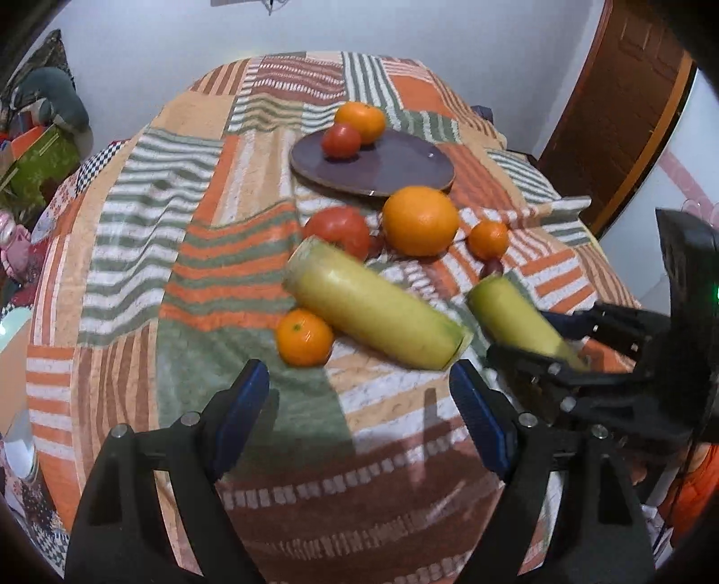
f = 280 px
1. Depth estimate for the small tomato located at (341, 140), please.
27.5 cm
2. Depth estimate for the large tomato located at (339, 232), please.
17.0 cm
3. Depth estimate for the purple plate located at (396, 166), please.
30.3 cm
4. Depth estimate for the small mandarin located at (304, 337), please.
14.5 cm
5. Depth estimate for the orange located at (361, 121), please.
29.0 cm
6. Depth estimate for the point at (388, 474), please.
11.5 cm
